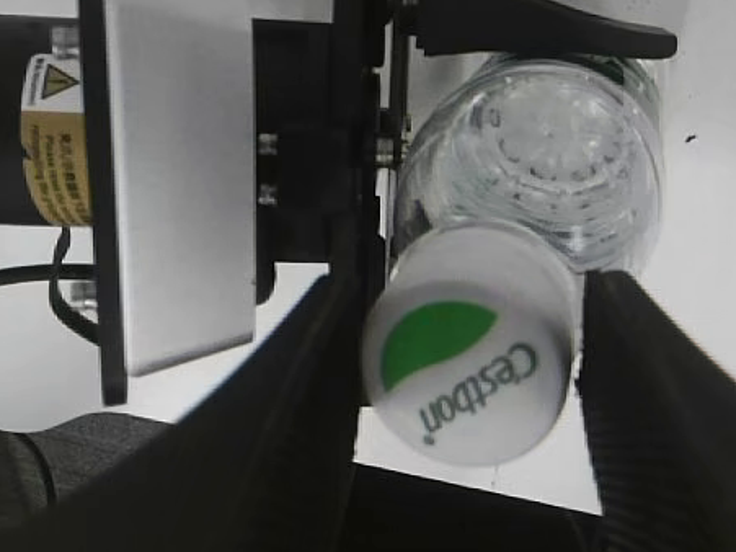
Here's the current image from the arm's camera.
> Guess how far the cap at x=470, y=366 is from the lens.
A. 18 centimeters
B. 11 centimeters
B
